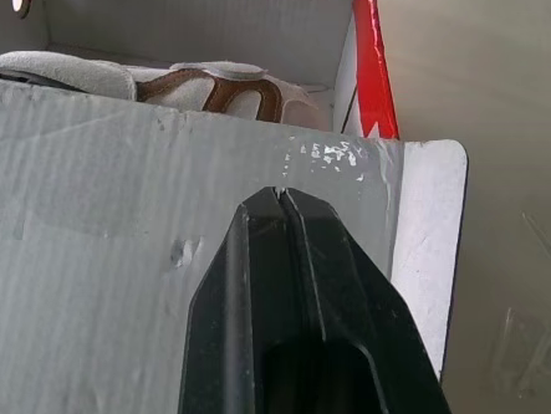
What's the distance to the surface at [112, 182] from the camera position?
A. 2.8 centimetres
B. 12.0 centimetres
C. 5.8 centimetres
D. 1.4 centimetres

B. 12.0 centimetres

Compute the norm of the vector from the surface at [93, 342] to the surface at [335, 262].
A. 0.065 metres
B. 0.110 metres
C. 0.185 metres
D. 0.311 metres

A. 0.065 metres

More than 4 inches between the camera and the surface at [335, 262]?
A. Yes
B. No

B. No

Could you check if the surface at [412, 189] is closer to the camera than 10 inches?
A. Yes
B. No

A. Yes

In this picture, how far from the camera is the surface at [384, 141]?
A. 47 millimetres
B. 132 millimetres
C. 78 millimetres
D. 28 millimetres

B. 132 millimetres

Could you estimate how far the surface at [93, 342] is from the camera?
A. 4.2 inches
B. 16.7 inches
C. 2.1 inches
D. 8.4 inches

A. 4.2 inches

